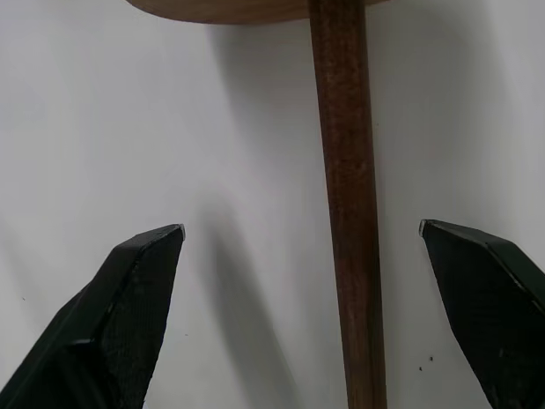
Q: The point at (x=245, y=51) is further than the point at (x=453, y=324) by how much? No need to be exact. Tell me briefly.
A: Something like 3 cm.
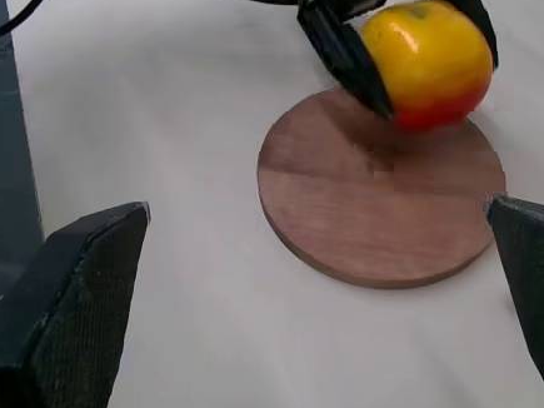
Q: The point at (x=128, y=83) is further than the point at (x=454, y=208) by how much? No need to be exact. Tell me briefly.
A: Something like 8 cm.
